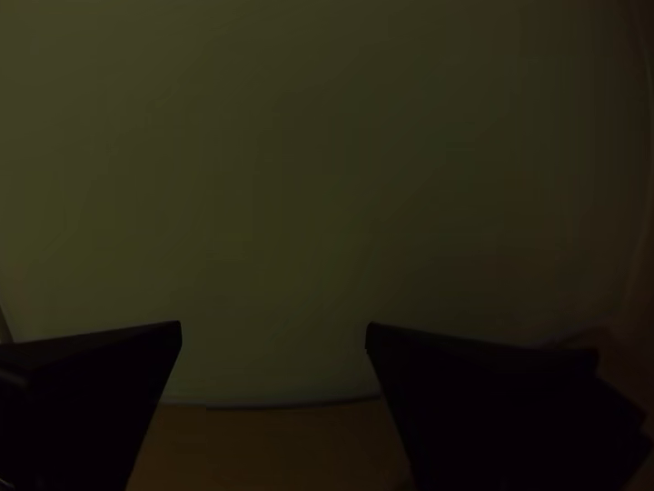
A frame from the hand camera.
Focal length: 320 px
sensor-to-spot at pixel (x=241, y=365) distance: 0.501 m.
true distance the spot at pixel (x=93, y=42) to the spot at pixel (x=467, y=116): 0.589 m.
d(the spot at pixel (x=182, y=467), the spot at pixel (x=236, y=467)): 0.092 m.
